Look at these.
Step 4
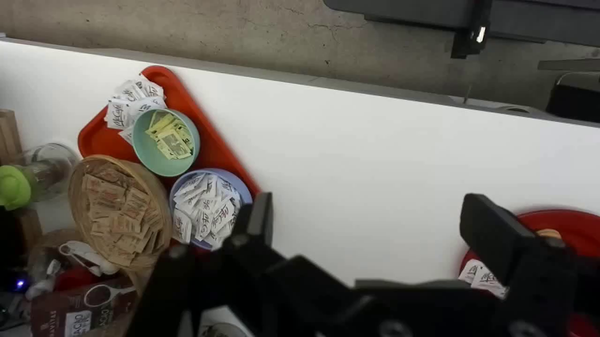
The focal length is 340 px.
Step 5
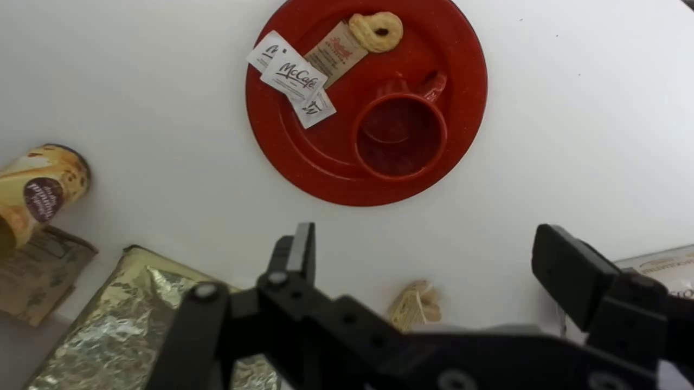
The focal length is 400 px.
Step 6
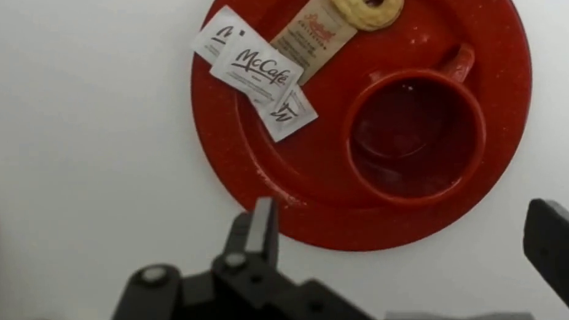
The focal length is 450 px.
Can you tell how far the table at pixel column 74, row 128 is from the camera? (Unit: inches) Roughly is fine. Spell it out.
Sixteen inches.

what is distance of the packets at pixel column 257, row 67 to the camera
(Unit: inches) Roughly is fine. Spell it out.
Fourteen inches.

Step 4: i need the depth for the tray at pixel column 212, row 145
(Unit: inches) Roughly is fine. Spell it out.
Twenty-five inches.

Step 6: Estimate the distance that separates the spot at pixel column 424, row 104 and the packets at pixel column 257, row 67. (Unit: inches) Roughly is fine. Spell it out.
Five inches.

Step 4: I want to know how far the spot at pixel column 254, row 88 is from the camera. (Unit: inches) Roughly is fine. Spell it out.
Twenty-three inches.

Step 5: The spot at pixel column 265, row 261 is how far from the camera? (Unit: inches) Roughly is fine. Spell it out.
Twenty-two inches.

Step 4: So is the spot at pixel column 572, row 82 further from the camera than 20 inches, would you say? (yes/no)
Yes.

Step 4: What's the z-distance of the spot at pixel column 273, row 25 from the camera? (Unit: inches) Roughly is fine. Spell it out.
Fifty-two inches.

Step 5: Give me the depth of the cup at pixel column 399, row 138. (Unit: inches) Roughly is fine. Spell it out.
Eighteen inches.

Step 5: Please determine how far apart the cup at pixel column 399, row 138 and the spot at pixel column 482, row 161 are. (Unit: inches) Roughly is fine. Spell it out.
Four inches.

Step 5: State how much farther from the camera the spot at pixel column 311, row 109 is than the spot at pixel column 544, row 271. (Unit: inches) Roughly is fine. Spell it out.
Twelve inches.

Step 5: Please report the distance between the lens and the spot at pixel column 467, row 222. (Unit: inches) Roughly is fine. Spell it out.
Twenty-one inches.

